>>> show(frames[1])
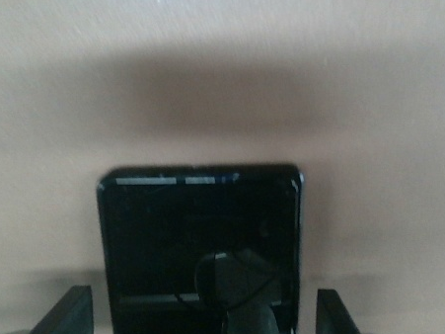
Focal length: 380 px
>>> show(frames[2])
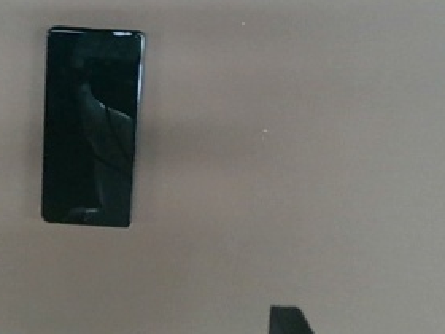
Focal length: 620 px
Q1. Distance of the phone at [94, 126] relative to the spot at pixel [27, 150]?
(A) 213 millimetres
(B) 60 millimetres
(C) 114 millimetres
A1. B

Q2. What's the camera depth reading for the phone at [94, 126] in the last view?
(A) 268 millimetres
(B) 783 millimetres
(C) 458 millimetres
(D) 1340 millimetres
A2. C

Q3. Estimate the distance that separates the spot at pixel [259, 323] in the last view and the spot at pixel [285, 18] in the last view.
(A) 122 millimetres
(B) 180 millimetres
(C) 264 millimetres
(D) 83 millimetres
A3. C

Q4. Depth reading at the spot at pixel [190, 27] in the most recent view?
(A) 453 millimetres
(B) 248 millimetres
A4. A

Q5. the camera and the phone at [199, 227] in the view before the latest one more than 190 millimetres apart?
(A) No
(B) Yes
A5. A

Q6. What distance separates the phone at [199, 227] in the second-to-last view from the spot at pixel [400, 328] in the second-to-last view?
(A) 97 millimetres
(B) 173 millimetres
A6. A

